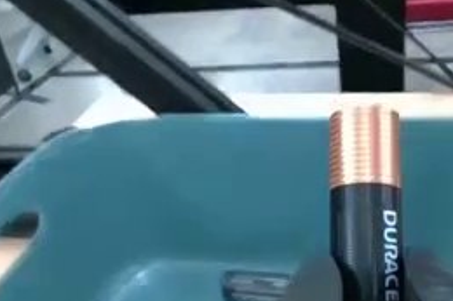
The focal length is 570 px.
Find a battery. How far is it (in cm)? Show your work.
Location: (366, 237)
Edge pixels: (332, 234), (401, 232)
Size in the image = √((401 − 332)² + (234 − 232)²) = 69 px
Physical size ≈ 1.3 cm
Distance from the camera = focal length × physical size ÷ size in the image = 570 × 1.3 ÷ 69 = 10.7 cm
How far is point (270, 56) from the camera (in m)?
2.349
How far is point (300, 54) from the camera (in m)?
2.324
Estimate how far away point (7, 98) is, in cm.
230.6
